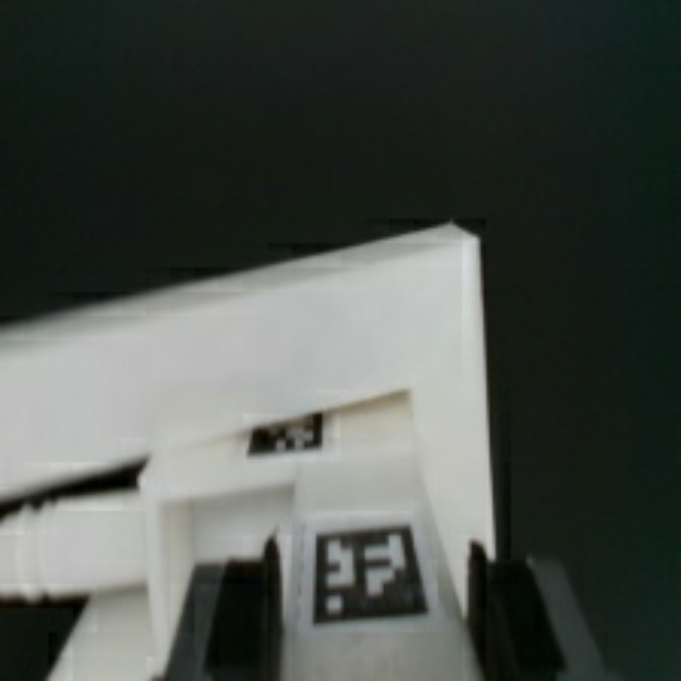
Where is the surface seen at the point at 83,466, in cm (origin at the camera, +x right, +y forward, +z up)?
(-7.0, 13.0, -2.0)

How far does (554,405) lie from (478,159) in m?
0.054

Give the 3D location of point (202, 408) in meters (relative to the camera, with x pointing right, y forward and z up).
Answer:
(-0.038, 0.129, -0.011)

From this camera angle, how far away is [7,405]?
12.7cm

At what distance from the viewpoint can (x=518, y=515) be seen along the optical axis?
0.166 meters

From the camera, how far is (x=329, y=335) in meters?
0.128

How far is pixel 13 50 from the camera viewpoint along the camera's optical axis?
0.467 feet

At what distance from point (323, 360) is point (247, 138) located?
0.162 ft

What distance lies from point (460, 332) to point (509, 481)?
0.053m

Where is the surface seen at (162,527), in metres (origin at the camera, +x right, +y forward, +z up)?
(-0.046, 0.121, -0.027)

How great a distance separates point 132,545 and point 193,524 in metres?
0.040

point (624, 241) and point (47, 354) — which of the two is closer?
point (47, 354)

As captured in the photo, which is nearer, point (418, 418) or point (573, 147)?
point (418, 418)

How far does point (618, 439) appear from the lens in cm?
16.5

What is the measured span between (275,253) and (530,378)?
0.088 meters

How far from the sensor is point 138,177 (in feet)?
0.486

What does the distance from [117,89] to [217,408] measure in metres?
0.065

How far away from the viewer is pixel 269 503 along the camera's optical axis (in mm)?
114

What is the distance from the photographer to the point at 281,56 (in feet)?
0.479

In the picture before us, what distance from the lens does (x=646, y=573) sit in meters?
0.171

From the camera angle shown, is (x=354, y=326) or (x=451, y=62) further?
(x=451, y=62)
